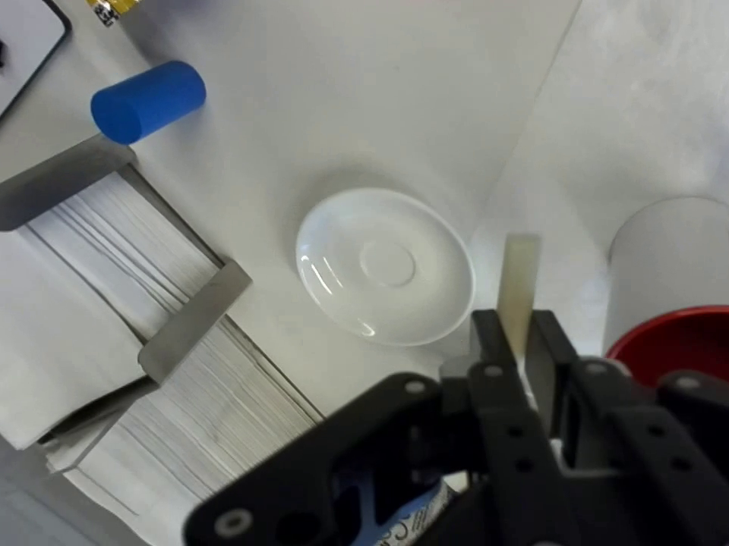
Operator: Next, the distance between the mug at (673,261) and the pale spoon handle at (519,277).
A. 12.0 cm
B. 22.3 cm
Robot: A
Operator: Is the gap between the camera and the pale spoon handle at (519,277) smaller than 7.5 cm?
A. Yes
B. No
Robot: B
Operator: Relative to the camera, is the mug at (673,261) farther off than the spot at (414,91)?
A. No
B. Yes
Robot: A
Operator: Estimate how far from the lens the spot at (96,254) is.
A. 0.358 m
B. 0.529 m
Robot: A
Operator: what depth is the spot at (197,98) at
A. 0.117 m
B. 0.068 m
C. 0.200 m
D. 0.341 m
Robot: D
